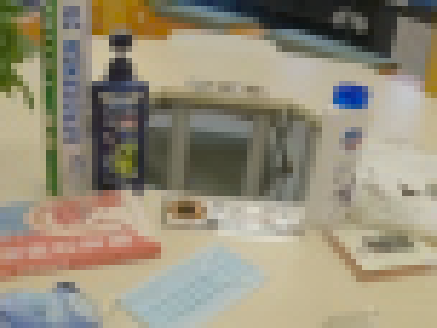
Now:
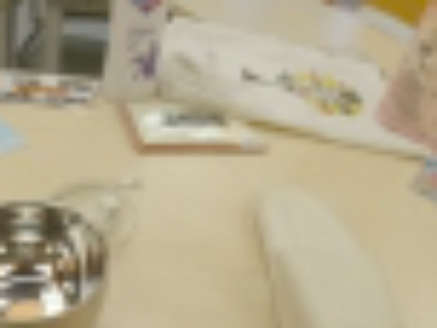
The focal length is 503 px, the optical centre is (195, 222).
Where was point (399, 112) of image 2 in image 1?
out of view
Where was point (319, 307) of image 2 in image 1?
out of view
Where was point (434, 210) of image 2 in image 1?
out of view
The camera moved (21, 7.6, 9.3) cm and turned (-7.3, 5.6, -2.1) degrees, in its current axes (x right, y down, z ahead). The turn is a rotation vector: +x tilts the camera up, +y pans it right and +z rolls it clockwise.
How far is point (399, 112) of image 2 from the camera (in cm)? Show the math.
Same point in image 1: out of view, so can't triangulate
Depth by eye ≈ 70.0 cm
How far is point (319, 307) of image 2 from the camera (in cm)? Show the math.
Same point in image 1: out of view, so can't triangulate
Depth by eye ≈ 35.1 cm
